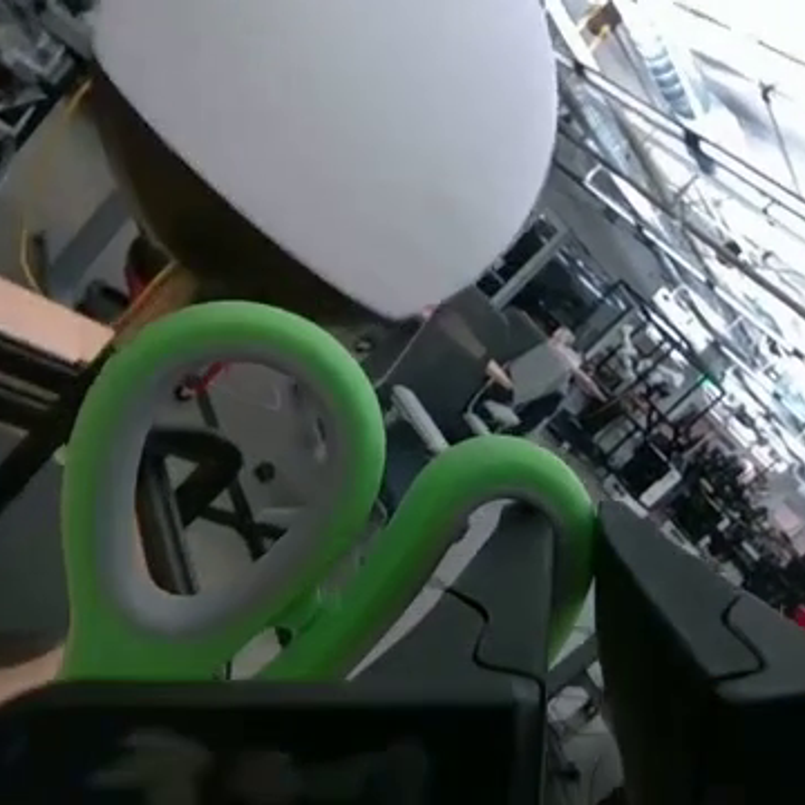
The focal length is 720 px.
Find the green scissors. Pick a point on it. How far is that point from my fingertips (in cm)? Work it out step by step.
Where the fingertips would meet: at (566, 528), depth ~ 10.9 cm
Green scissors: at (153, 636), depth ~ 9.4 cm
Ahead = object depth - fingertip depth = 9.4 - 10.9 = -1.5 cm
Right of the fingertips ~ -5.6 cm
Down from the fingertips ~ 1.2 cm
Straight-line distance = sqrt(ahead**2 + right**2 + down**2) = sqrt((-1.5)**2 + (-5.6)**2 + 1.2**2) = 5.9 cm
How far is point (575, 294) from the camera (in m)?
5.248
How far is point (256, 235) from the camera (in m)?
0.266
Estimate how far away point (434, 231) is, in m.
0.295
